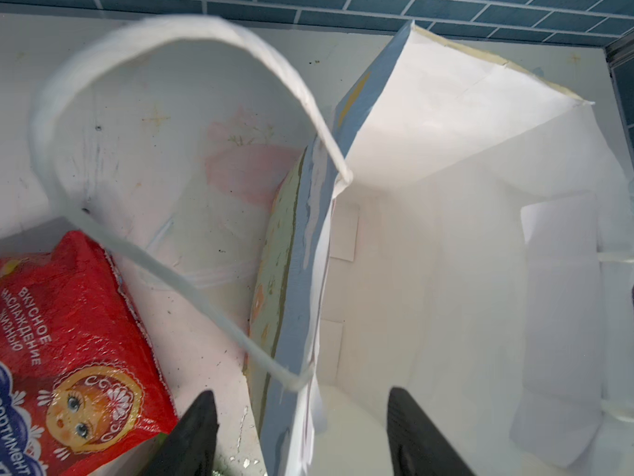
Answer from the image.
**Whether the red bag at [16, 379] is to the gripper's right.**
Nope.

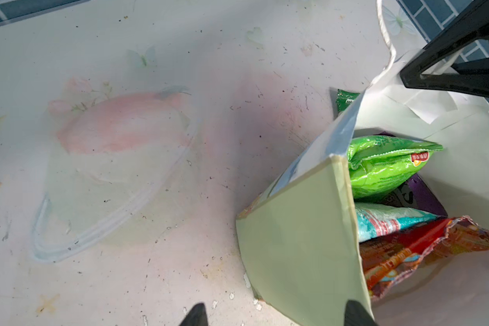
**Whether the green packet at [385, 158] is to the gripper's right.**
Yep.

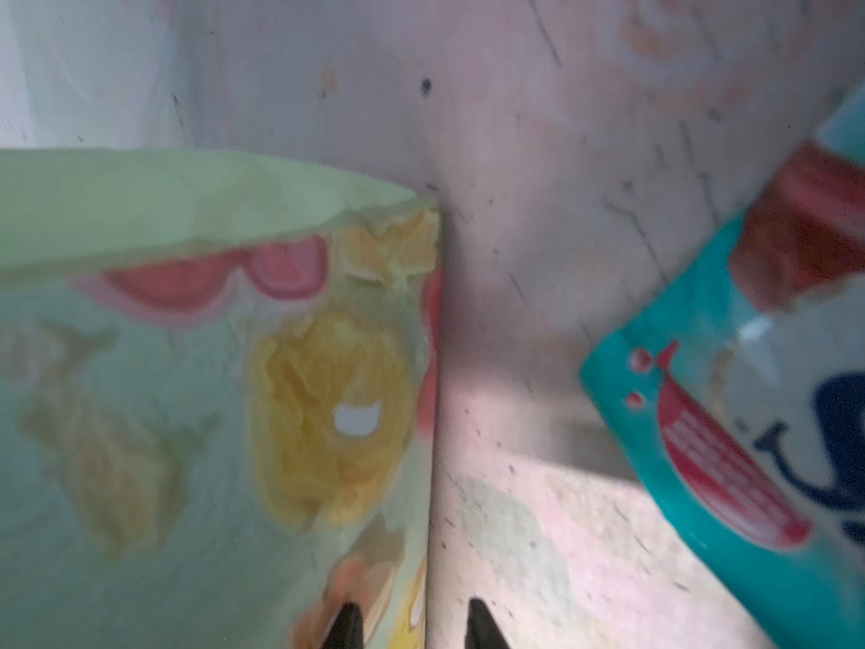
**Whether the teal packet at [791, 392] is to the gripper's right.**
Yep.

